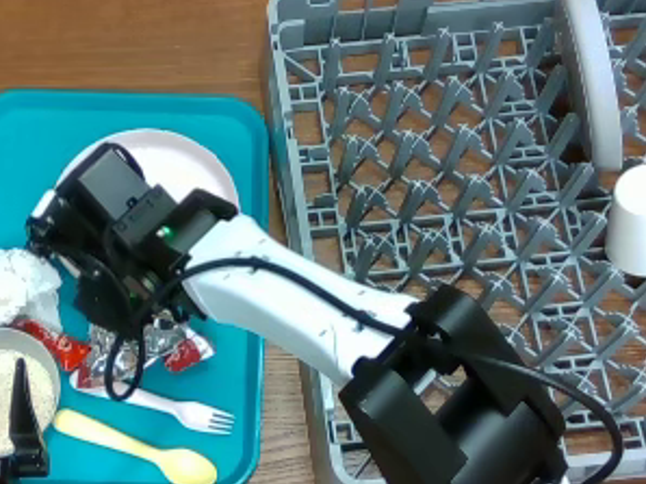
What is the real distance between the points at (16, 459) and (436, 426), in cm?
32.8
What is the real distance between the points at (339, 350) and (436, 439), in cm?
7.2
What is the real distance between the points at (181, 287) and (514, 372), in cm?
23.6
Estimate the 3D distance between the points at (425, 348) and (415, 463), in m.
0.070
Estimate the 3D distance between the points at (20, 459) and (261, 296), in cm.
23.3
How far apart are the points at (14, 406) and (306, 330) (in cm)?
25.2
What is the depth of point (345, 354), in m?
0.552
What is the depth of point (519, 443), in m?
0.554
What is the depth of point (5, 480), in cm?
69.5
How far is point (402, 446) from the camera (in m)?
0.524
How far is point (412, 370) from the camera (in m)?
0.563
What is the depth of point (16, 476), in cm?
74.1
